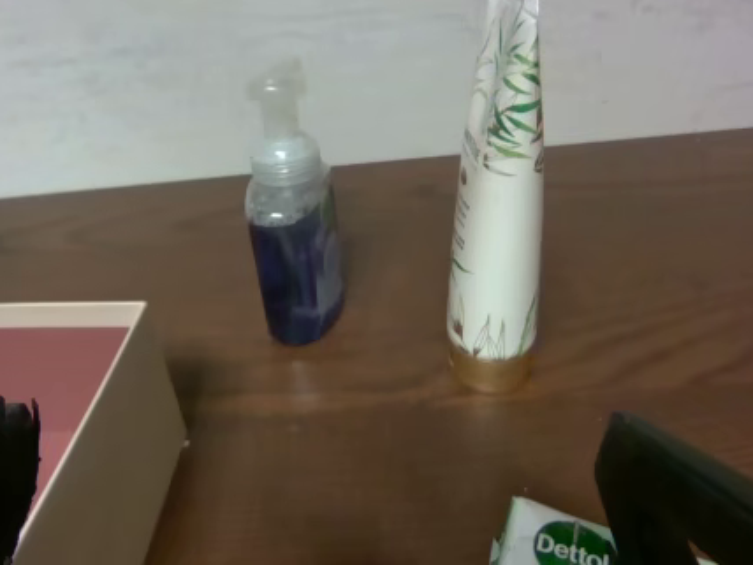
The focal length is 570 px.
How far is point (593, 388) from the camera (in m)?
0.32
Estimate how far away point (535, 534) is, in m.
0.22
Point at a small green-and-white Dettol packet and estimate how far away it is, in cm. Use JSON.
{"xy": [549, 537], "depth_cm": 21.6}
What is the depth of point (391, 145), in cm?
58.6
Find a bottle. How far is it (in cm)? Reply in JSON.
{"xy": [291, 203], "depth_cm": 32.6}
